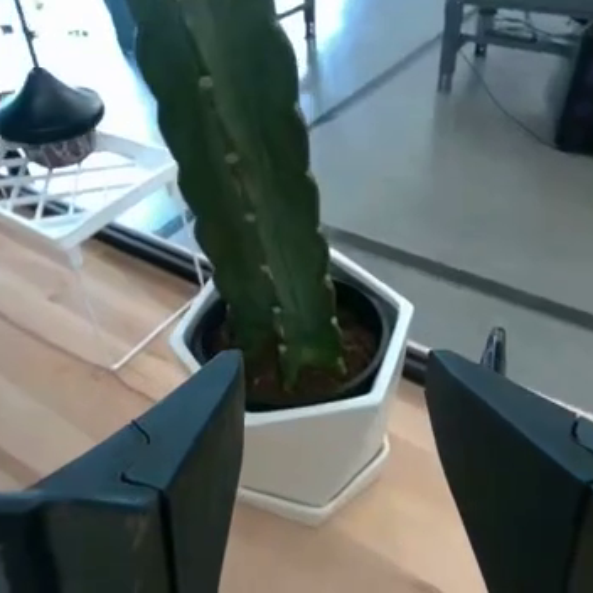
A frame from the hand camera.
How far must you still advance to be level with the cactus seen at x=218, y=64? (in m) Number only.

0.132

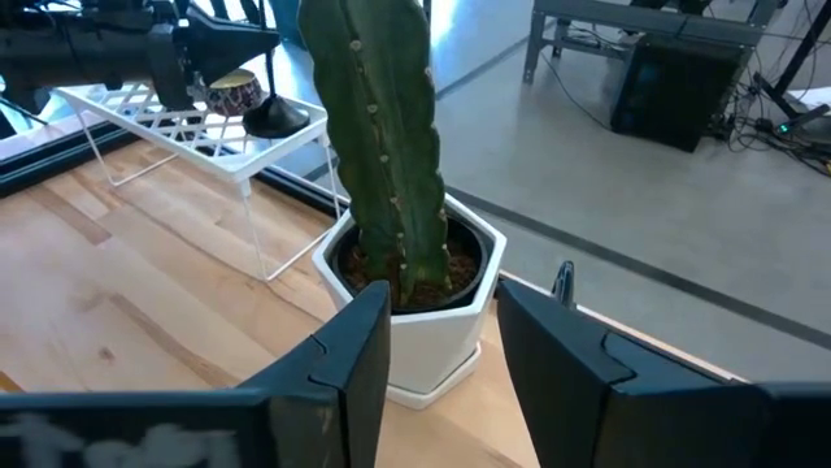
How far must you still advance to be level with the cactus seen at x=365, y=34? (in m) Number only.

0.125

